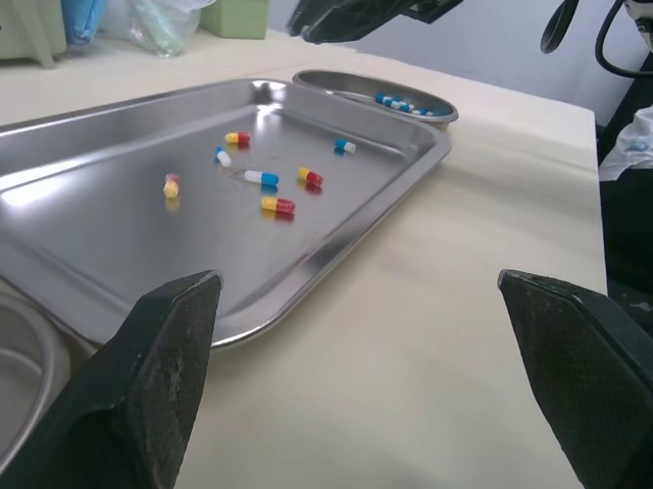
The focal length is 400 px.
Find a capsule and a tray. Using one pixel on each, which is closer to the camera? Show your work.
Capsule: pixel (272, 204), depth ~ 23.8 cm
Tray: pixel (354, 87), depth ~ 47.6 cm
Depths: 23.8 < 47.6
Answer: capsule
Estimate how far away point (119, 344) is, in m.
0.06
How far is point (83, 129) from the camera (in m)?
0.26
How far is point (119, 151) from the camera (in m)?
0.27
